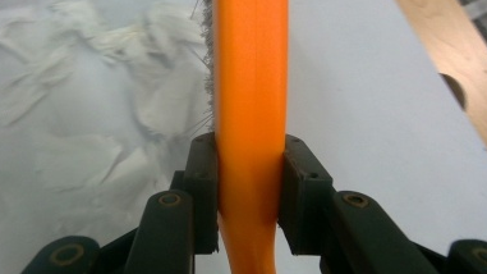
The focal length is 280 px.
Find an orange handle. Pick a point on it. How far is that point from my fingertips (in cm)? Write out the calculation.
Where the fingertips would meet: pixel (242, 156), depth ≈ 11.2 cm
Orange handle: pixel (249, 8), depth ≈ 7.8 cm
Ahead = object depth - fingertip depth = 7.8 - 11.2 = -3.4 cm
Right of the fingertips ≈ -0.1 cm
Down from the fingertips ≈ -4.4 cm
Distance = sqrt(ahead^2 + right^2 + down^2) = sqrt((-3.4)^2 + (-0.1)^2 + (-4.4)^2) = 5.6 cm
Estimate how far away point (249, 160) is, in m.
0.087
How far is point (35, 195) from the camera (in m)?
0.174
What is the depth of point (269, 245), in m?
0.094
